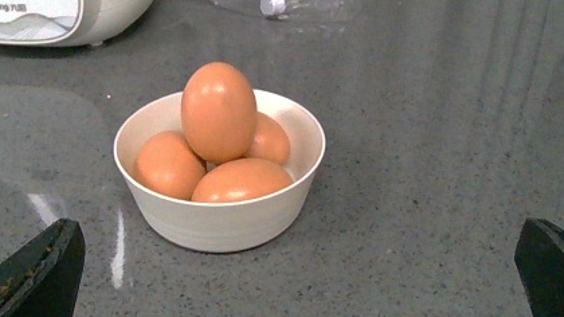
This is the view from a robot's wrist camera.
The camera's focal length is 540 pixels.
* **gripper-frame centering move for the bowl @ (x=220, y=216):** left by 2.1 centimetres; down by 10.5 centimetres
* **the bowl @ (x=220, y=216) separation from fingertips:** 16.6 centimetres
